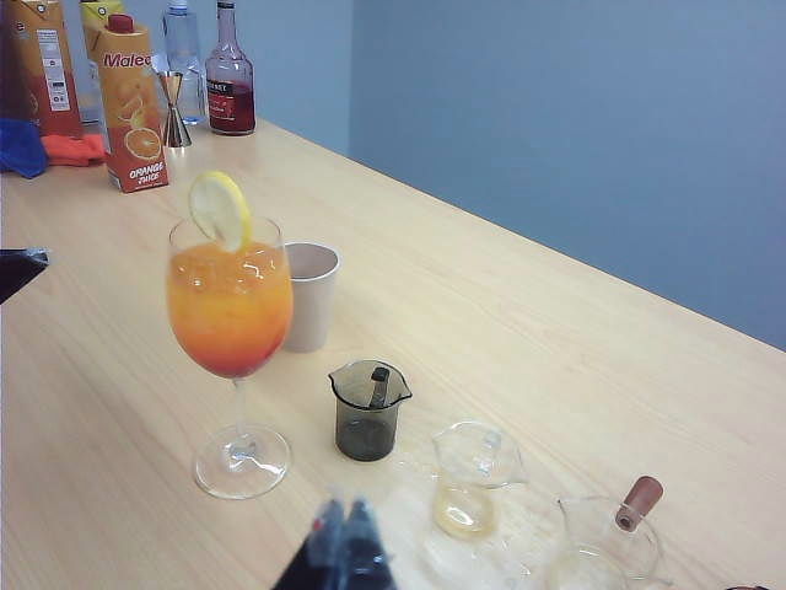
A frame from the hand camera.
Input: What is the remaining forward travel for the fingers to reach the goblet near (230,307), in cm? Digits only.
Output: 21.3
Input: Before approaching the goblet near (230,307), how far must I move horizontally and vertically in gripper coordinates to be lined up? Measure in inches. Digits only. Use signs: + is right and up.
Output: -3.8, -3.9
